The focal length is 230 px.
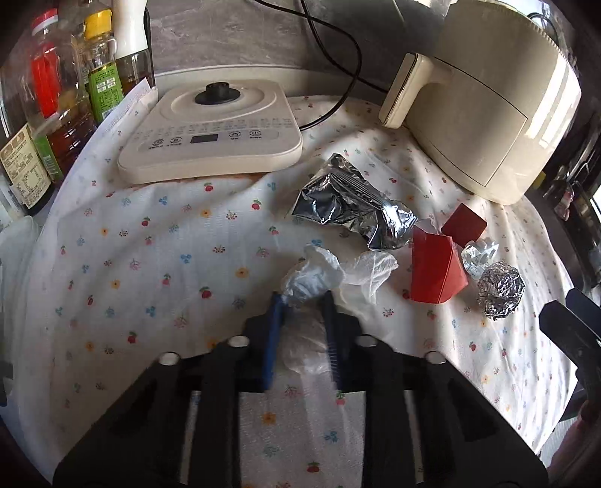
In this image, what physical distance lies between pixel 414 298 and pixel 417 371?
0.082 meters

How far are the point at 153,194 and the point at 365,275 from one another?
0.166 metres

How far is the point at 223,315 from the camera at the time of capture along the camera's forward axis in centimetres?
12.0

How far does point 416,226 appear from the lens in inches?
5.78

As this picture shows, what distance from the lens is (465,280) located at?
0.127m

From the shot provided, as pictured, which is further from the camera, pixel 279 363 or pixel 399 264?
pixel 399 264

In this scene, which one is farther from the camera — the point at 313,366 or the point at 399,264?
the point at 399,264

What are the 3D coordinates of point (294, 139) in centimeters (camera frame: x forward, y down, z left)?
(18.3, -8.6, 0.5)

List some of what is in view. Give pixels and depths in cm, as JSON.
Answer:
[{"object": "crumpled white wrapper", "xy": [311, 277], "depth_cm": 12.2}]

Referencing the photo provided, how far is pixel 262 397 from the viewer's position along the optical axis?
97mm

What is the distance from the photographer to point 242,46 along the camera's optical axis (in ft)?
0.804

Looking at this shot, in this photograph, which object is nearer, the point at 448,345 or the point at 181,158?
the point at 448,345

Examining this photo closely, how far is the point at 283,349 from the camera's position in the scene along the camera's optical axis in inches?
4.33

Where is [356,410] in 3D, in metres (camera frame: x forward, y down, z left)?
(0.098, 0.092, -0.031)

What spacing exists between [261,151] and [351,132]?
143 millimetres

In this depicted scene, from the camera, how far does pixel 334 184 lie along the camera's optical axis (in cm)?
15.6

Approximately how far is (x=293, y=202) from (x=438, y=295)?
12.3 centimetres

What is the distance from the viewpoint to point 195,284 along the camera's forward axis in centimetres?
12.7
